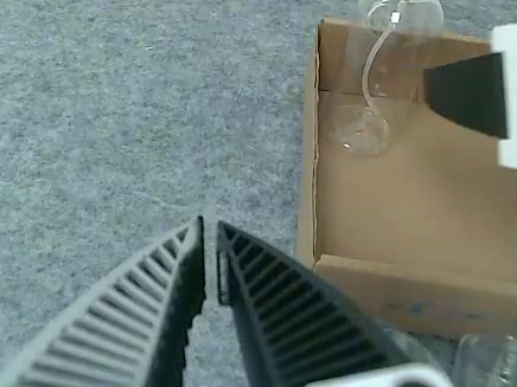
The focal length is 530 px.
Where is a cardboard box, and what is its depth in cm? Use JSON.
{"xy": [451, 244], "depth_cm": 27.9}
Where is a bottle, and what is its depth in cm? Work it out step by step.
Location: (401, 5)
Edge pixels: (360, 1), (435, 33)
Size in pixels = √((435 − 360)² + (33 − 1)²) = 82 px
Physical size ≈ 3.8 cm
Depth = focal length × physical size / size in pixels = 530 × 3.8 / 82 = 24.6 cm
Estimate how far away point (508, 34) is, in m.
0.131
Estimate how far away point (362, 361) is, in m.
0.084
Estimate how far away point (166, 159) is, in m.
0.298
